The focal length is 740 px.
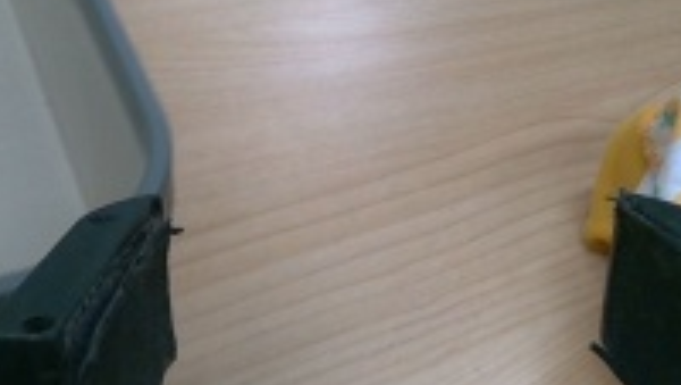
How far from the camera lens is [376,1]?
37.1 cm

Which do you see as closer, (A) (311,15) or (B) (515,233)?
(B) (515,233)

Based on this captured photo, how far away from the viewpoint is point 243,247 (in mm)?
253

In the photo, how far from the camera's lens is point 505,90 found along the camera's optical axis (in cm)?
33.9

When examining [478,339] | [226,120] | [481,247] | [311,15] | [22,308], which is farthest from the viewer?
[311,15]

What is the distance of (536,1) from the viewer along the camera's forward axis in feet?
1.299

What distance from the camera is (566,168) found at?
0.310 metres

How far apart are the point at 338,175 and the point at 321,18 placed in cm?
10.2

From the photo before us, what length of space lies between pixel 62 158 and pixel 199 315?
0.082m

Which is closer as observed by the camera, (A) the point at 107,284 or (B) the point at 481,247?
(A) the point at 107,284

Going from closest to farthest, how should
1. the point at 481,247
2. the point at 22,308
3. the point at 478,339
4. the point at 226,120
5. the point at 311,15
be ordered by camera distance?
the point at 22,308, the point at 478,339, the point at 481,247, the point at 226,120, the point at 311,15

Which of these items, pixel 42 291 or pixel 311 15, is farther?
pixel 311 15

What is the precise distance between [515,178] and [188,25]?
0.159 m

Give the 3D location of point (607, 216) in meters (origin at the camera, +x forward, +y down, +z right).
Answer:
(0.273, 0.009, 0.097)

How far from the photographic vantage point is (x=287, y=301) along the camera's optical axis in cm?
24.1

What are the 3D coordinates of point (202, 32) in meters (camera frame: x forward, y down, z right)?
(0.331, -0.072, -0.062)

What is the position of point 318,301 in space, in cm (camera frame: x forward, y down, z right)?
(24.4, 3.6, -0.8)

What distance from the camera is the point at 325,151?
0.959 feet

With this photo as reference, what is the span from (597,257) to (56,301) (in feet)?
0.796

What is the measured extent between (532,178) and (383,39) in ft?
0.328

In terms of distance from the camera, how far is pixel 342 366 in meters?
0.229

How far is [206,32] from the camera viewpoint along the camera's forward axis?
33.1 cm

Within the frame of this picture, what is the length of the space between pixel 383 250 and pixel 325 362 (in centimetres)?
5.1
